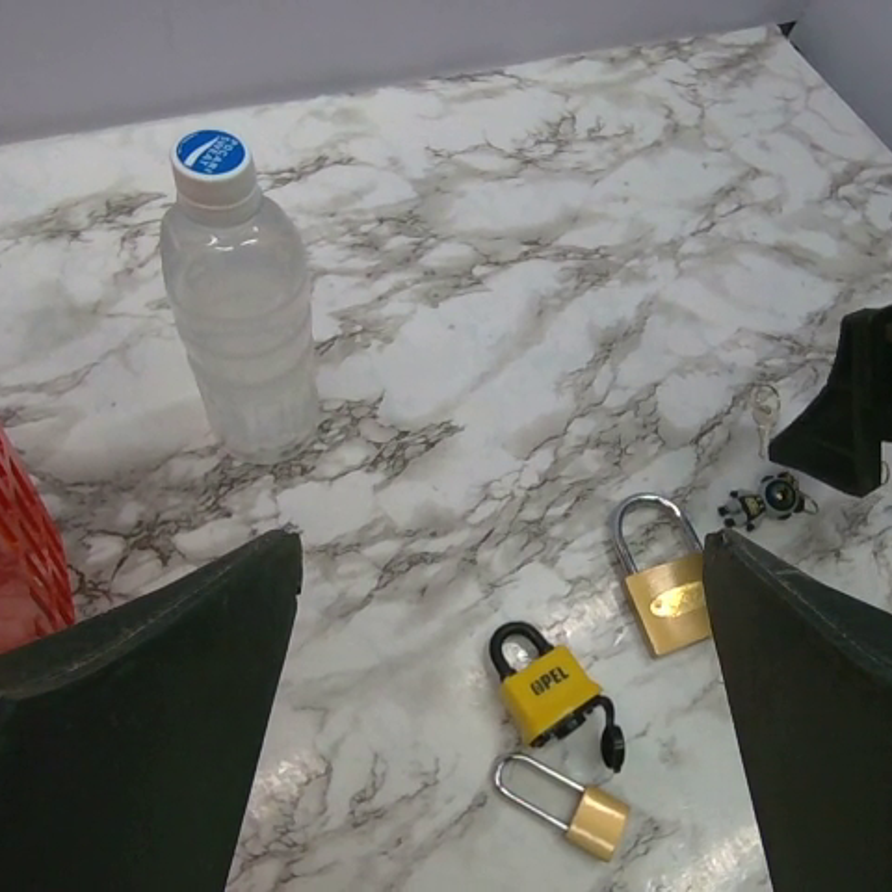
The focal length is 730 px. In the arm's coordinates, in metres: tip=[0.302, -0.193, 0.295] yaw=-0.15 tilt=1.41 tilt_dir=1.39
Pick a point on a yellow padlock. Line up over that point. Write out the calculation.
Yellow padlock: at (549, 684)
Where the gripper would land: (404, 748)
Offset right in the image ≈ 0.072 m
Offset up in the image ≈ 0.031 m
Image right, in the arm's axes = (cos(yaw), sin(yaw)) = (cos(-0.15), sin(-0.15)) = (0.989, -0.149)
Image up, in the arm's axes = (-sin(yaw), cos(yaw)) = (0.149, 0.989)
Move = offset right × image right + offset up × image up = 0.072 × (0.989, -0.149) + 0.031 × (0.149, 0.989) = (0.076, 0.020) m
New position = tip + move = (0.302, -0.193) + (0.076, 0.020) = (0.378, -0.173) m
Length of the move = √(0.076² + 0.020²) = 0.079 m
Lined up already (within 0.02 m)? 0.079 ≥ 0.02, so no
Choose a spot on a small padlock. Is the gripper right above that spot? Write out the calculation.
Small padlock: at (597, 824)
Where the gripper would land: (404, 748)
Offset right in the image ≈ 0.100 m
Offset up in the image ≈ -0.035 m
Image right, in the arm's axes = (cos(yaw), sin(yaw)) = (cos(-0.15), sin(-0.15)) = (0.989, -0.149)
Image up, in the arm's axes = (-sin(yaw), cos(yaw)) = (0.149, 0.989)
Move = offset right × image right + offset up × image up = 0.100 × (0.989, -0.149) + (-0.035) × (0.149, 0.989) = (0.094, -0.050) m
New position = tip + move = (0.302, -0.193) + (0.094, -0.050) = (0.396, -0.243) m
Length of the move = √(0.094² + (-0.050)²) = 0.106 m
Lined up (within 0.02 m)? 0.106 ≥ 0.02, so no
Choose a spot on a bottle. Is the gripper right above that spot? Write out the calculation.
Bottle: at (236, 298)
Where the gripper would land: (404, 748)
Offset right in the image ≈ -0.097 m
Offset up in the image ≈ 0.159 m
Image right, in the arm's axes = (cos(yaw), sin(yaw)) = (cos(-0.15), sin(-0.15)) = (0.989, -0.149)
Image up, in the arm's axes = (-sin(yaw), cos(yaw)) = (0.149, 0.989)
Move = offset right × image right + offset up × image up = -0.097 × (0.989, -0.149) + 0.159 × (0.149, 0.989) = (-0.072, 0.172) m
New position = tip + move = (0.302, -0.193) + (-0.072, 0.172) = (0.230, -0.021) m
Length of the move = √((-0.072)² + 0.172²) = 0.186 m
Lined up (within 0.02 m)? 0.186 ≥ 0.02, so no
